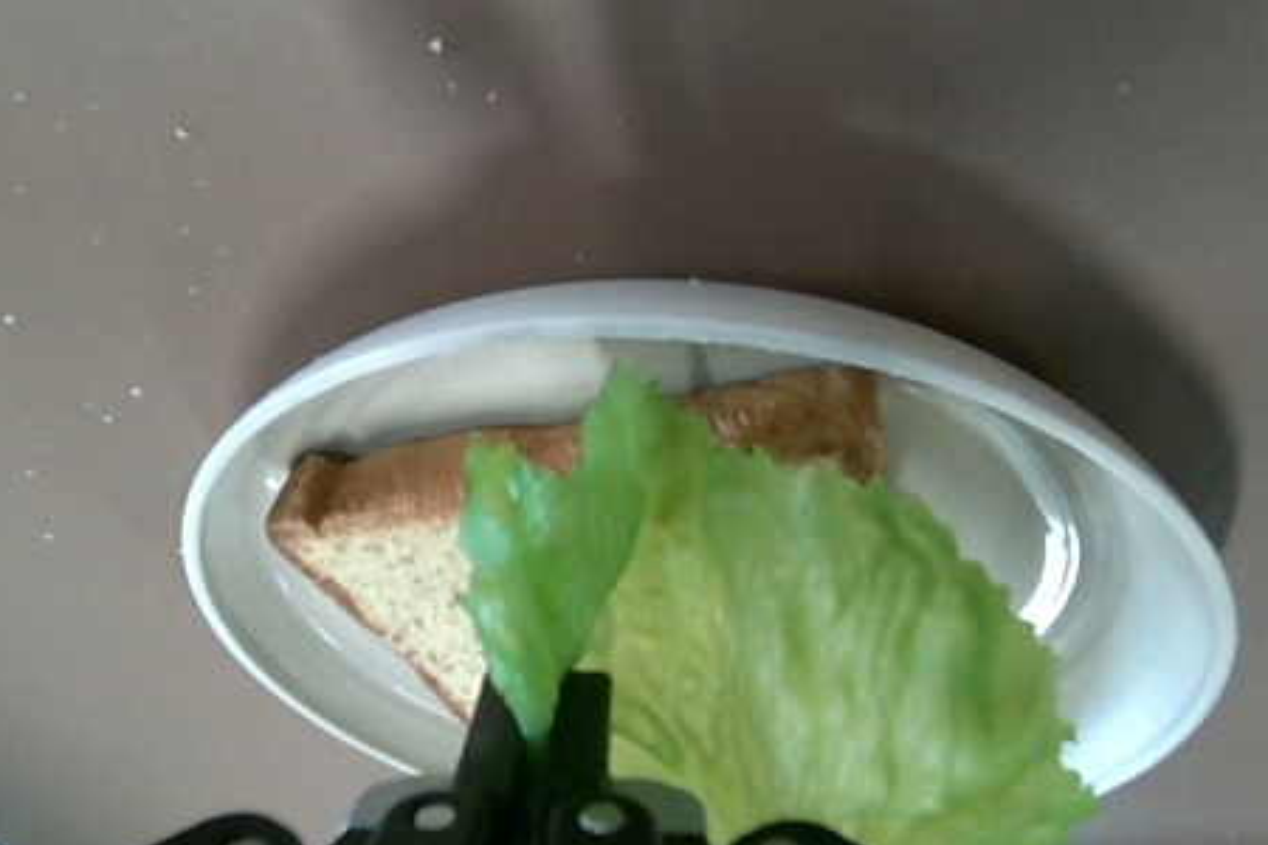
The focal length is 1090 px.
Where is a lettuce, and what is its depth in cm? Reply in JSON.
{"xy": [815, 660], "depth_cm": 16.2}
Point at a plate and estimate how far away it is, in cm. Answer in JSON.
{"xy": [1108, 567], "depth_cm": 20.5}
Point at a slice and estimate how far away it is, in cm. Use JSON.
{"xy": [370, 525], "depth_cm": 19.9}
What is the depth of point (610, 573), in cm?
16.0
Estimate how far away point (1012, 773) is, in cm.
16.5
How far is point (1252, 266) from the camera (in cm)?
16.3
